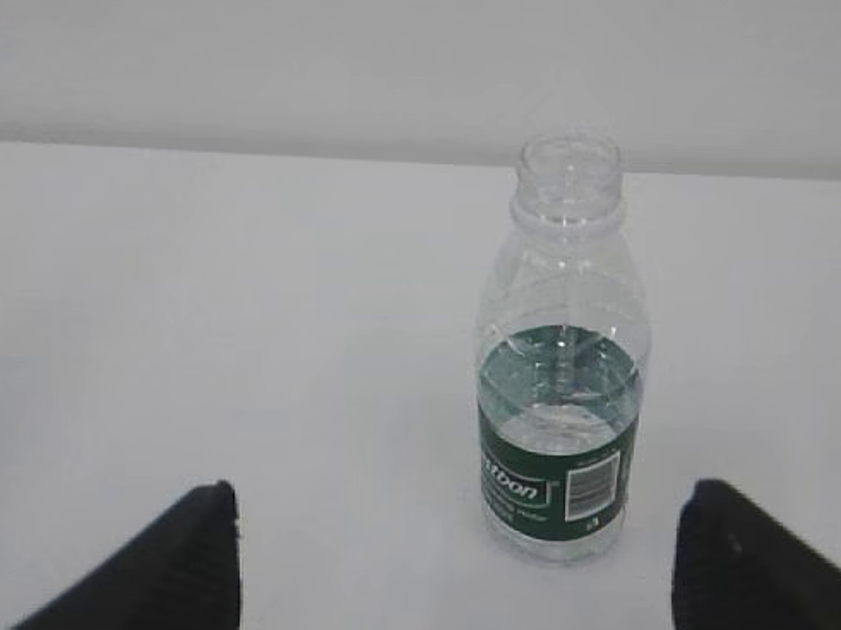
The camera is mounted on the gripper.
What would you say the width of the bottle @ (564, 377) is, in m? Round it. Around 0.06 meters, I'd say.
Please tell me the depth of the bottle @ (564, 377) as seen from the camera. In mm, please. 263 millimeters from the camera.
